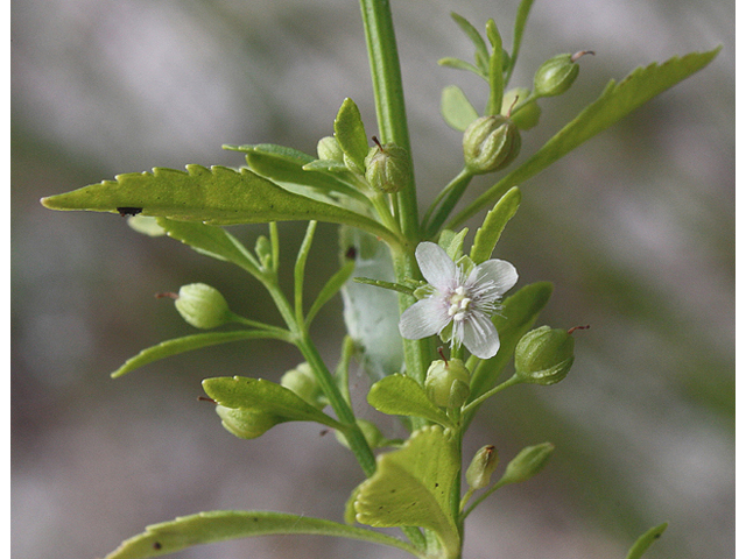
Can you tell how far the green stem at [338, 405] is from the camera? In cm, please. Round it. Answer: 6 centimeters
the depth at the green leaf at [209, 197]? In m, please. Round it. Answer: 0.05 meters
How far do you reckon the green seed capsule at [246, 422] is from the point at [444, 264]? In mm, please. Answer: 14 millimeters
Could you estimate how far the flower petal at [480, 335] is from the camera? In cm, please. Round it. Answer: 5 centimeters
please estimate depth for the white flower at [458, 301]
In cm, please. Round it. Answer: 5 centimeters
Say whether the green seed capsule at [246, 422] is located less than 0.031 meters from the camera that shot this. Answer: nope
